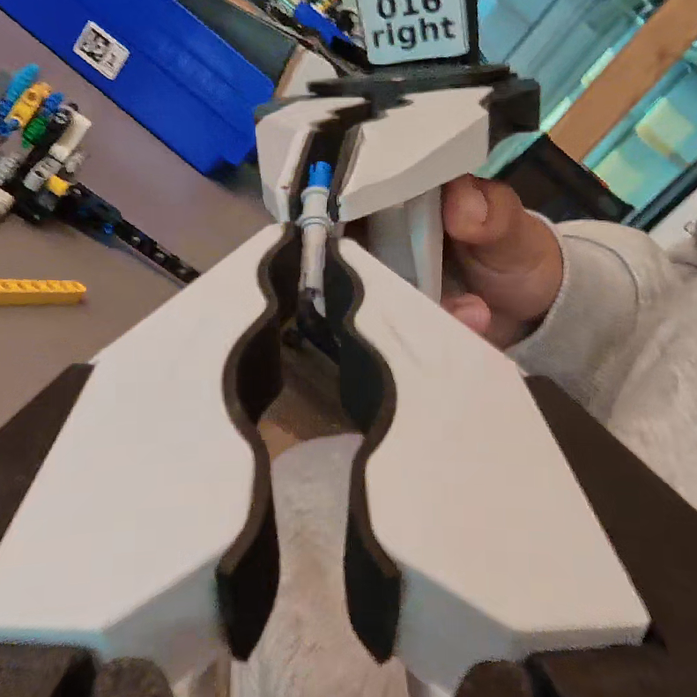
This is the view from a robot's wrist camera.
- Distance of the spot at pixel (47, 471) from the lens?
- 0.079m
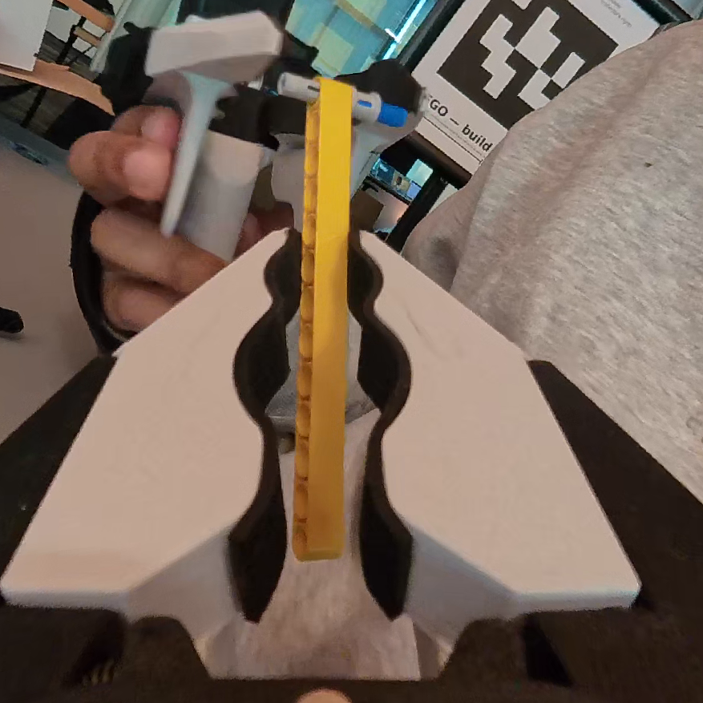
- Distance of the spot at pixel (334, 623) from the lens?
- 0.223m
